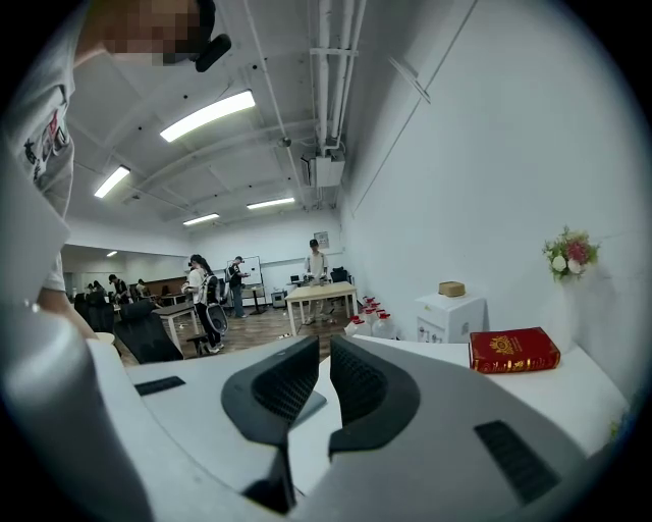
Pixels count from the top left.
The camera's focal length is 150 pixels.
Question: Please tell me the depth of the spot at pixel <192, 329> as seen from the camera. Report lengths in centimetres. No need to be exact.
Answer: Around 299 cm

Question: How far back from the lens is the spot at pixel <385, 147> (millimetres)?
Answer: Around 1383 mm

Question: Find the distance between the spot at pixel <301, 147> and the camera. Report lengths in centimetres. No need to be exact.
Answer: Around 268 cm

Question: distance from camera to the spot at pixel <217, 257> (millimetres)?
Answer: Around 5113 mm

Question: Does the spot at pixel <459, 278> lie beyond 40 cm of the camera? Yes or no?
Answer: Yes

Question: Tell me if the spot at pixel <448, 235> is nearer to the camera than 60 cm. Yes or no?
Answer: No

